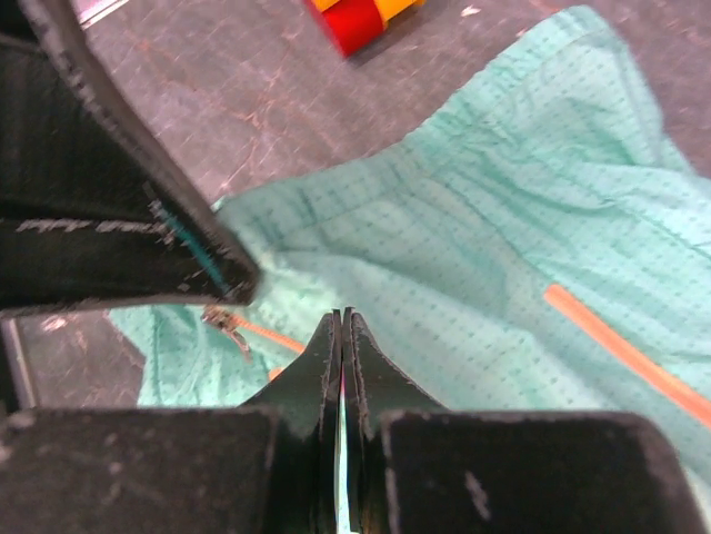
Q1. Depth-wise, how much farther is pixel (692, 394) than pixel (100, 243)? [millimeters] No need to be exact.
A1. 111 mm.

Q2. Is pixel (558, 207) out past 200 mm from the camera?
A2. Yep.

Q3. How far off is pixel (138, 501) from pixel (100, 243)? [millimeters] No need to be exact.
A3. Just about 106 mm.

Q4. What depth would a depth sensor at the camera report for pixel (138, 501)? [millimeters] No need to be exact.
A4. Maybe 30 mm.

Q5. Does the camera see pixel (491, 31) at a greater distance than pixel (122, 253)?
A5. Yep.

